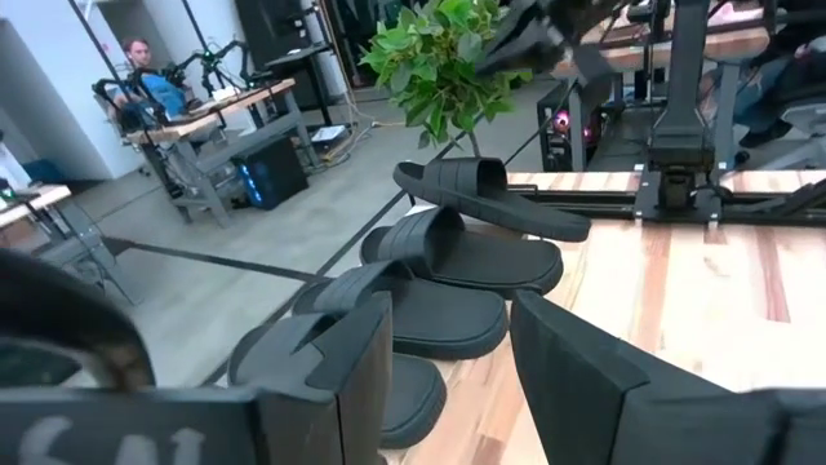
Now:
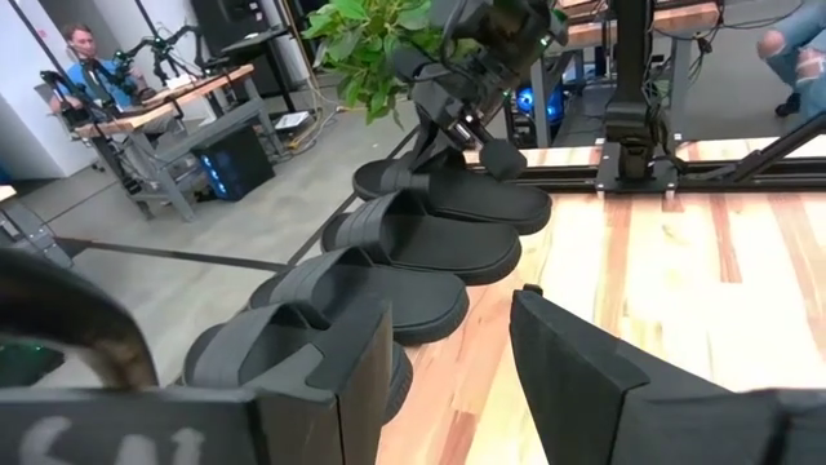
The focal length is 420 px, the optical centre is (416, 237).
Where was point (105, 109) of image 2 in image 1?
[155, 117]
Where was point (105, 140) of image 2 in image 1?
[153, 146]
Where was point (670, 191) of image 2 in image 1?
[713, 222]
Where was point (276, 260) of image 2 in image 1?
[306, 269]
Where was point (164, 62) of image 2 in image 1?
[212, 75]
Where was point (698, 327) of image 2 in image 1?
[741, 366]
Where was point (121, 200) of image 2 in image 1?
[163, 204]
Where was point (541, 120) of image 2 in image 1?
[577, 142]
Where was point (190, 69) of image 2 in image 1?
[235, 81]
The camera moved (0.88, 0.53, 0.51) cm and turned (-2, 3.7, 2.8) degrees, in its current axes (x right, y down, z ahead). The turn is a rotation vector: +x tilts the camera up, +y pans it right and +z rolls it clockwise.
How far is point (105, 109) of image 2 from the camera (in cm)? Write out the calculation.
In image 1: (155, 117)
Lens distortion: small
Corrected for the turn = (155, 117) rotated by (2, -3.7, -2.8) degrees = (106, 110)
Parallax in x = 106 - 105 = 1 px, too small to triangulate
Depth by eye ~ 302.3 cm
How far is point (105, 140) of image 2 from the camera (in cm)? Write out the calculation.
In image 1: (153, 146)
Lens distortion: small
Corrected for the turn = (153, 146) rotated by (2, -3.7, -2.8) degrees = (106, 140)
Parallax in x = 106 - 105 = 1 px, too small to triangulate
Depth by eye ~ 315.5 cm
